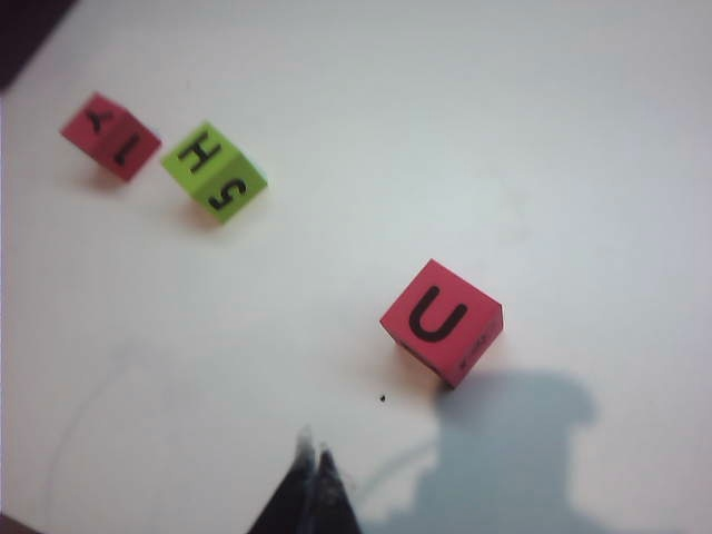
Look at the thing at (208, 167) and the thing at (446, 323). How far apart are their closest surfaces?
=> Roughly 6.8 inches.
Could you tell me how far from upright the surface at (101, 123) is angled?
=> Roughly 87°.
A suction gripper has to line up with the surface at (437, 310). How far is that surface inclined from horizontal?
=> Roughly 1°.
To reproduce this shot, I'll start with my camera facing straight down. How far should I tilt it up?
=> Roughly 29°.
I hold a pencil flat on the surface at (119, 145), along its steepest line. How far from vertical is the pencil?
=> Roughly 2°.
